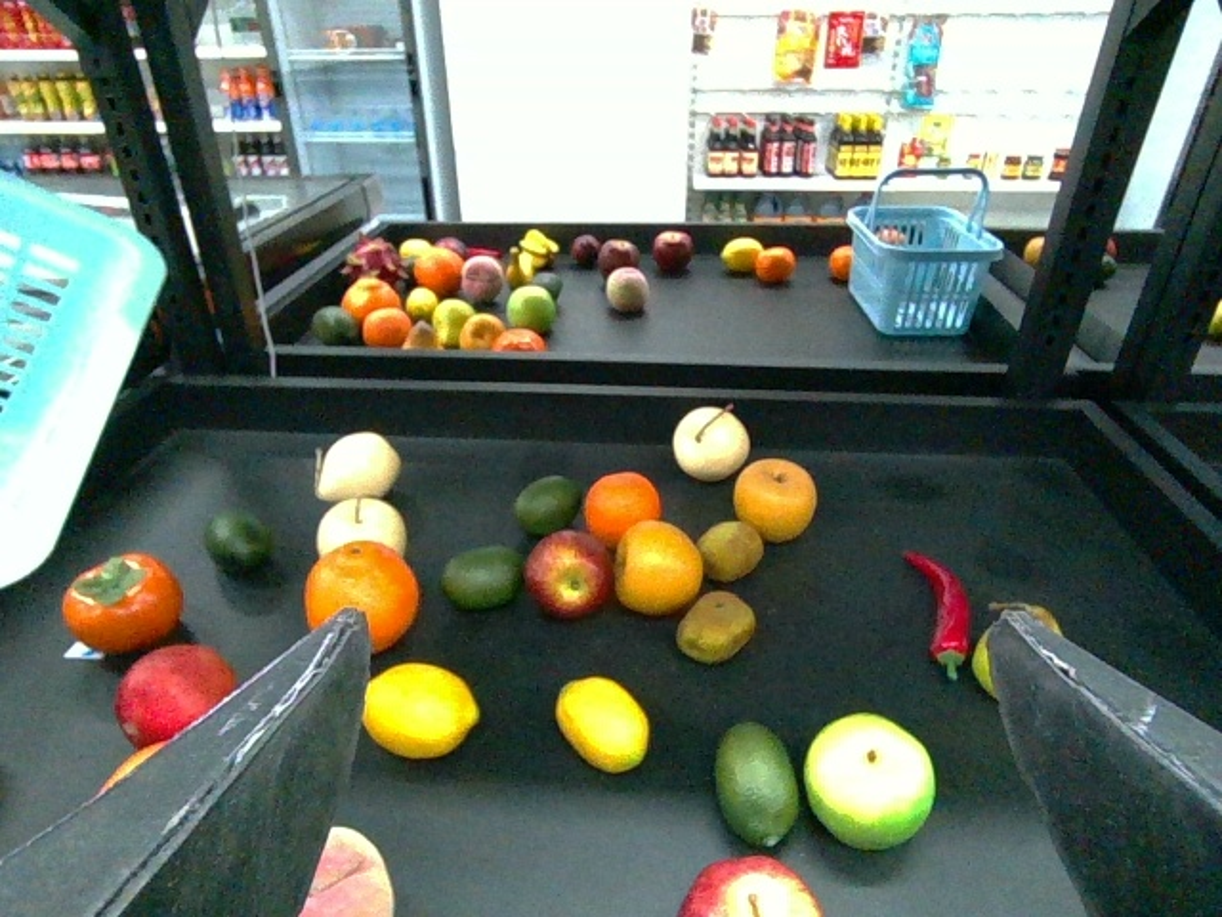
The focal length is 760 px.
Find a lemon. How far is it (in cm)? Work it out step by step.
Location: (422, 709)
Edges: (421, 663), (421, 759)
Size in the image = 759 − 663 = 96 px
Real size ≈ 6.9 cm
Depth = focal length × real size ÷ size in the image = 760 × 6.9 ÷ 96 = 54.6 cm
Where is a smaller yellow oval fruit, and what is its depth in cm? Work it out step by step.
Location: (606, 723)
Edges: (567, 683), (641, 766)
Size in the image = √((641 − 567)² + (766 − 683)²) = 111 px
Real size ≈ 8.4 cm
Depth = focal length × real size ÷ size in the image = 760 × 8.4 ÷ 111 = 57.5 cm
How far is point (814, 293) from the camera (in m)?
1.448
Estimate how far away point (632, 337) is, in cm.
128.5
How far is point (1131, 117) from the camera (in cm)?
81.1
